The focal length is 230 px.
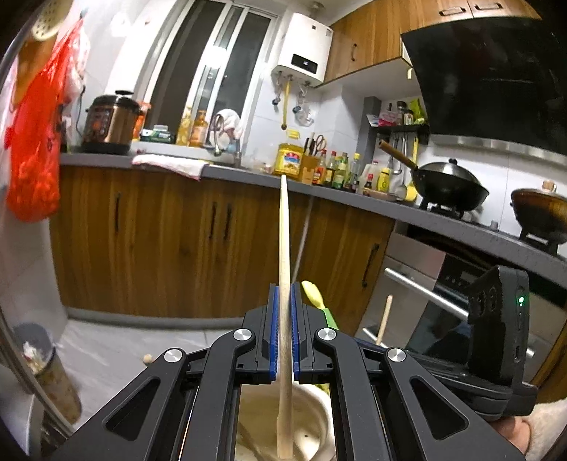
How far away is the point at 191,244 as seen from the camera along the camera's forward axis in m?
0.87

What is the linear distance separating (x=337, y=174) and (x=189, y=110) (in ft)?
3.49

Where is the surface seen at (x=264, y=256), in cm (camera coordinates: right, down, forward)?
(-8.6, 11.7, 102.8)

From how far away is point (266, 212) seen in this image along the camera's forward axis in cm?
97.4

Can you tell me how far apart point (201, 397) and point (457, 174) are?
0.87m

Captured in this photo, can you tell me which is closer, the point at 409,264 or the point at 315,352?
the point at 315,352

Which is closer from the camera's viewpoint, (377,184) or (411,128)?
(411,128)

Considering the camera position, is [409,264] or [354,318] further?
[354,318]

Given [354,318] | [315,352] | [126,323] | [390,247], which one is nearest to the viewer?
[315,352]

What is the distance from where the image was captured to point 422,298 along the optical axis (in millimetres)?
500

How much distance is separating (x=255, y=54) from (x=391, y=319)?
1.90 meters

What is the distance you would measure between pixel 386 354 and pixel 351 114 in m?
1.60

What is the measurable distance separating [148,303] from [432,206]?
1.29 m

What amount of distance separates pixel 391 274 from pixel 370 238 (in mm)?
171

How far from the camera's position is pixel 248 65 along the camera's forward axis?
137.1 cm

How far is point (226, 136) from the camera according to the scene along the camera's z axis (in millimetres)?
1153

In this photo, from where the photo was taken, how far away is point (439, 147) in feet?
3.12

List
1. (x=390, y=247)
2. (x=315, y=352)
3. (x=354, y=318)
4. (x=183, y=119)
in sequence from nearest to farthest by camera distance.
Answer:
(x=315, y=352) < (x=390, y=247) < (x=354, y=318) < (x=183, y=119)

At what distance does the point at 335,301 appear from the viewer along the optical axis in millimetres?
828

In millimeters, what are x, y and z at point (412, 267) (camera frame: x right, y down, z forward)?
(361, 103, 550)

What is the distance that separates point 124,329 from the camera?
81.0 cm

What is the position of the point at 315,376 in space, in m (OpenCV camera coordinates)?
(0.011, 0.050, 0.065)

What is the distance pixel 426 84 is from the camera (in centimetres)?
76.9
